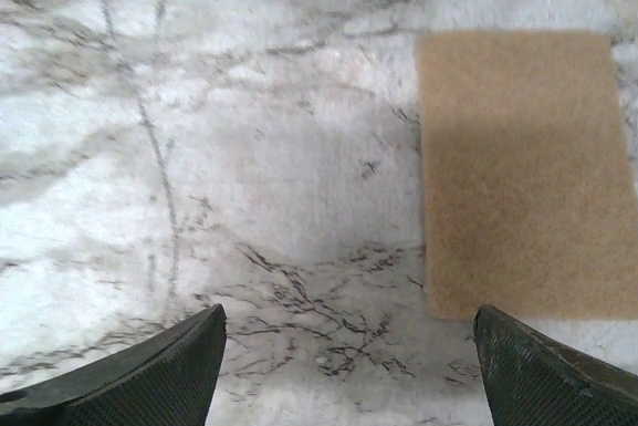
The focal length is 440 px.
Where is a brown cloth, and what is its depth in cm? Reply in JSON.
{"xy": [534, 221], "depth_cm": 19.8}
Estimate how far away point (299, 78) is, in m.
0.23
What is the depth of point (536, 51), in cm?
22.0
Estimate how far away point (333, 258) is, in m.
0.20
